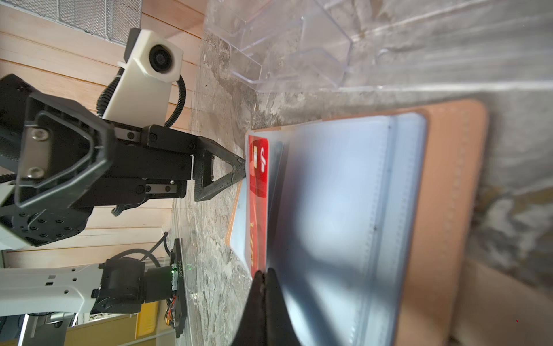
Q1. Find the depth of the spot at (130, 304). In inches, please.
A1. 13.8

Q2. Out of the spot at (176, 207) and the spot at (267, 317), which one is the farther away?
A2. spot at (176, 207)

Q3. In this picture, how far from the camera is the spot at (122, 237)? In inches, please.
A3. 26.0

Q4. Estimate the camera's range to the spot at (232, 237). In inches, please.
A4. 7.2

